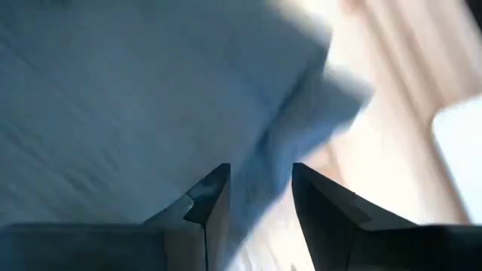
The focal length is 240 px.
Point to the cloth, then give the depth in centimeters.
(x=135, y=98), 14 cm
